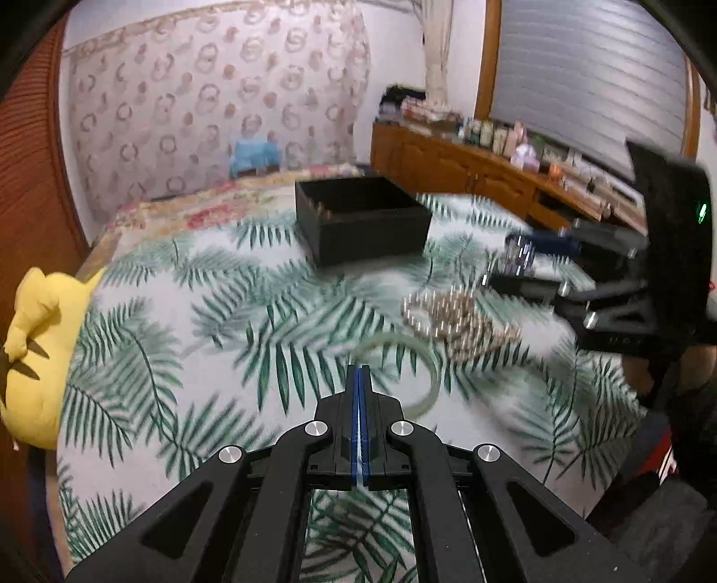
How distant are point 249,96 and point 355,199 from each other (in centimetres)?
187.0

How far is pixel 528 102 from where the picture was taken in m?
1.161

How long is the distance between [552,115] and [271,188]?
5.650ft

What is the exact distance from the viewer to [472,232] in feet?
1.234

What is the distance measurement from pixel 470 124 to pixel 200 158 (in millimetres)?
1942

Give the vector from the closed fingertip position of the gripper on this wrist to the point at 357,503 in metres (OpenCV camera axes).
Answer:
(0.000, 0.081, 0.001)

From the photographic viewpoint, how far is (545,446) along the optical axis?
0.509 ft

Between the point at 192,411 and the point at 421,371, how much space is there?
17.3cm

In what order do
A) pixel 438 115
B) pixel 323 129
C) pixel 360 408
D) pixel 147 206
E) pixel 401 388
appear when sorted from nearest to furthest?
pixel 360 408
pixel 401 388
pixel 147 206
pixel 438 115
pixel 323 129

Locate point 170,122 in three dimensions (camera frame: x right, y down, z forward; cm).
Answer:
(-128.6, -125.5, 124.7)

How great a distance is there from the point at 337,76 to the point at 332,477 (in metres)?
2.312

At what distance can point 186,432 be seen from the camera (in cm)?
14.7

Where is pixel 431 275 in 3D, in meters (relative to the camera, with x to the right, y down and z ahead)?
(0.080, -0.032, 0.291)

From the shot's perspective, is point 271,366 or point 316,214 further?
point 316,214

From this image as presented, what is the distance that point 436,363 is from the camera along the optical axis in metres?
0.209

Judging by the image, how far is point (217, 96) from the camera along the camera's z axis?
130.3 cm

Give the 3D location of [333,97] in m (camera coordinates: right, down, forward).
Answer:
(-0.187, -1.582, 1.664)

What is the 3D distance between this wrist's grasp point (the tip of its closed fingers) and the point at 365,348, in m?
0.085

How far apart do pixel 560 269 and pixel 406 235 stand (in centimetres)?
26.3

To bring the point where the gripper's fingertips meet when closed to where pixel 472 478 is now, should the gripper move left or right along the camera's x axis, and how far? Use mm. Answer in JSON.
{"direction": "right", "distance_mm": 32}

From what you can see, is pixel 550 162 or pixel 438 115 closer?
pixel 550 162

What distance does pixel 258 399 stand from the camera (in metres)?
0.175

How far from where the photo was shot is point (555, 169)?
3.576 feet

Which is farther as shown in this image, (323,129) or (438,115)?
(323,129)

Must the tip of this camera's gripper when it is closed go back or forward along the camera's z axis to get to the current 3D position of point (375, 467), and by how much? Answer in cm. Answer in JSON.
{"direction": "back", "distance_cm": 6.4}

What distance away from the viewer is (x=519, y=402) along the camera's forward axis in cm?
18.5

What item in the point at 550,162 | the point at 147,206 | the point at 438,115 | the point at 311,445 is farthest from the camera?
the point at 438,115
